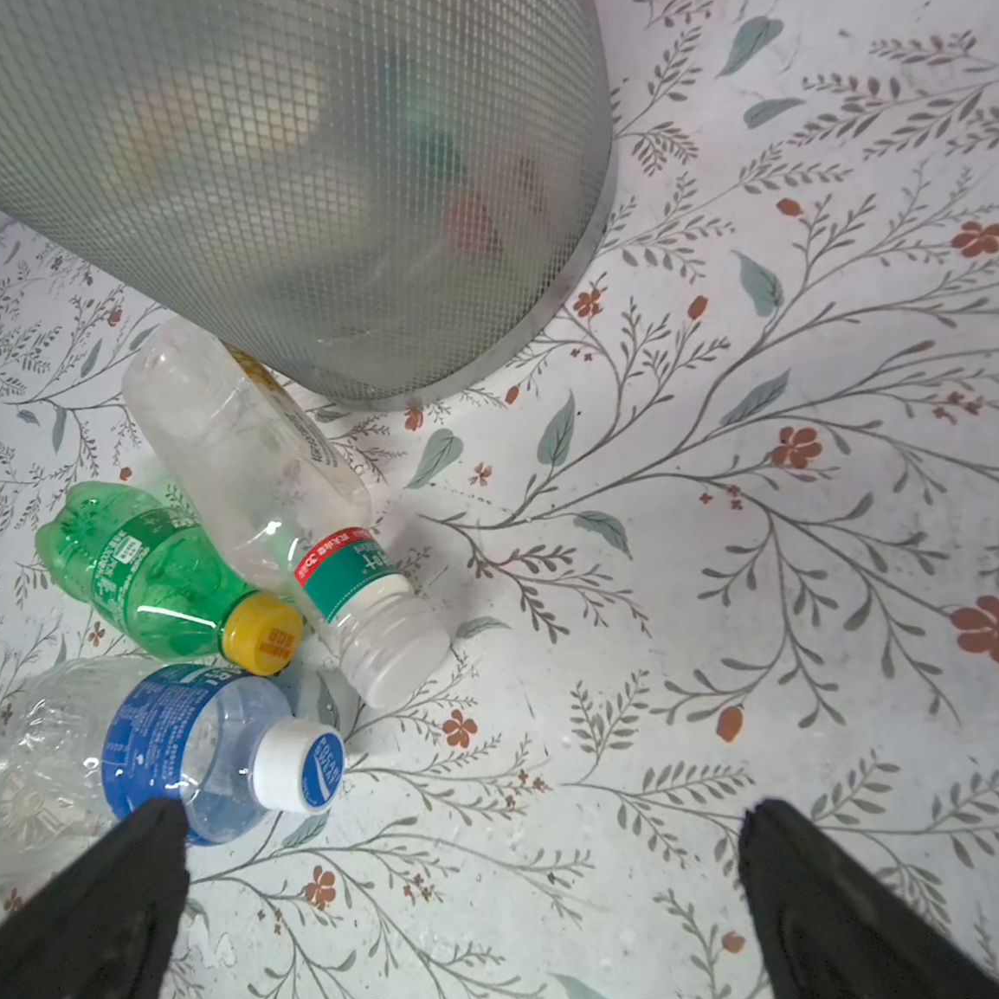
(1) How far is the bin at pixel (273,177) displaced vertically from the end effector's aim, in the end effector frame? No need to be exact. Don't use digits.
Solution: nine centimetres up
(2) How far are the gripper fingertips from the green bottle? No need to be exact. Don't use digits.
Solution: twenty-two centimetres
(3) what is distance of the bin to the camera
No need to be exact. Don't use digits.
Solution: seventeen centimetres
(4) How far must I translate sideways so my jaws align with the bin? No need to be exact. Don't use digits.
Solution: five centimetres left
